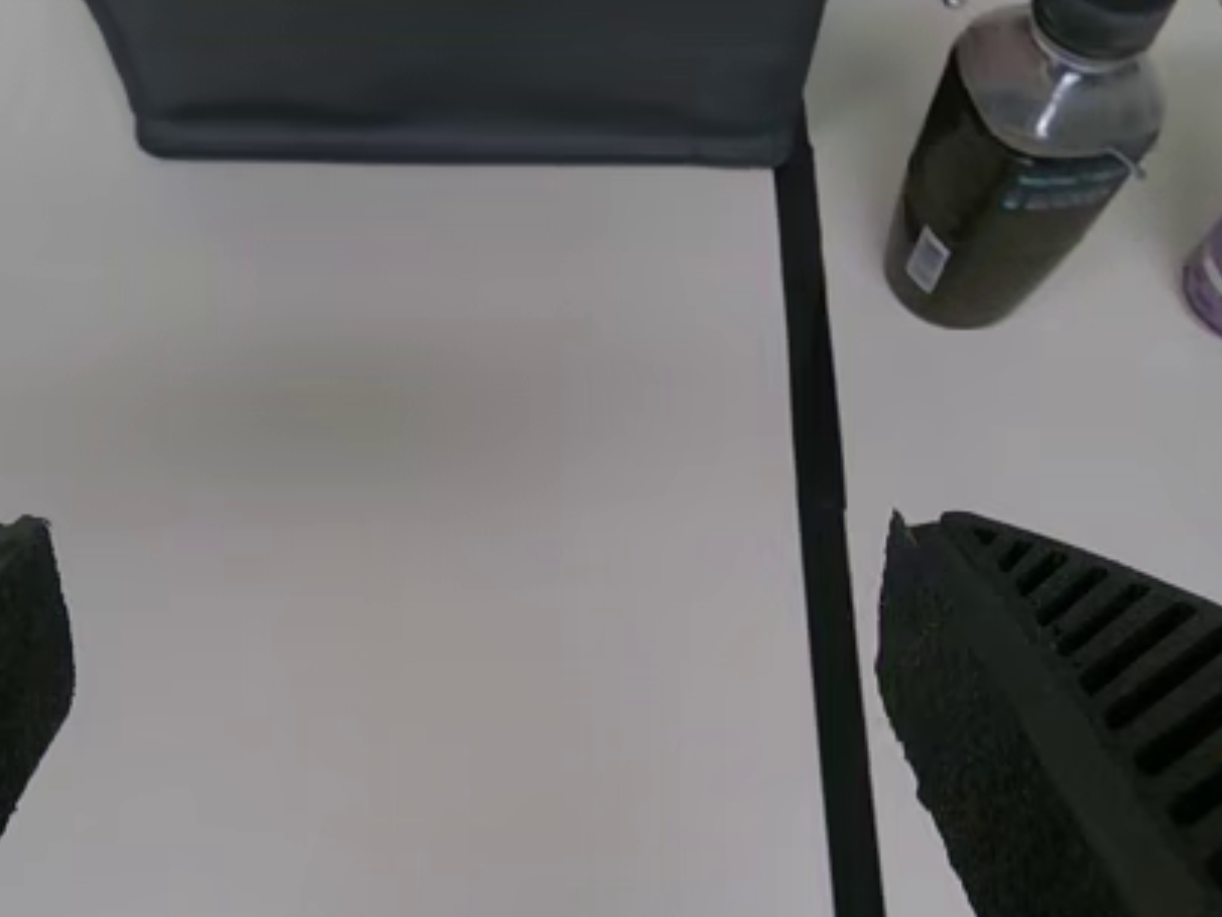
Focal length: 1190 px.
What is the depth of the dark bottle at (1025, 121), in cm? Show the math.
True size ≈ 7.4 cm
Edge pixels: (949, 60), (1114, 193)
Size in the image = √((1114 - 949)² + (193 - 60)²) = 212 px
Depth = focal length × true size / size in the image = 1190 × 7.4 / 212 = 41.5 cm
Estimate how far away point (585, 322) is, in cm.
50.9
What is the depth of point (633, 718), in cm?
43.8
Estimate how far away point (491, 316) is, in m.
0.510
